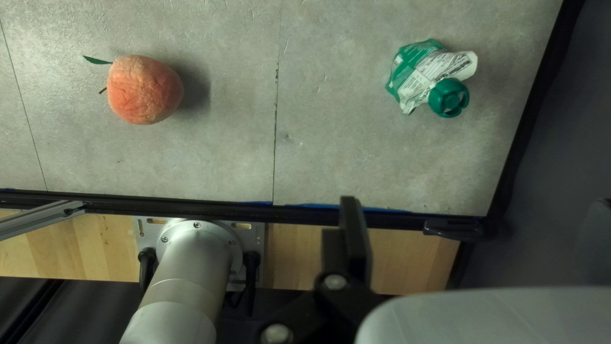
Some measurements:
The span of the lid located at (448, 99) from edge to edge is 3.0 centimeters.
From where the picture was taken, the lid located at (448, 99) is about 32.4 centimeters away.
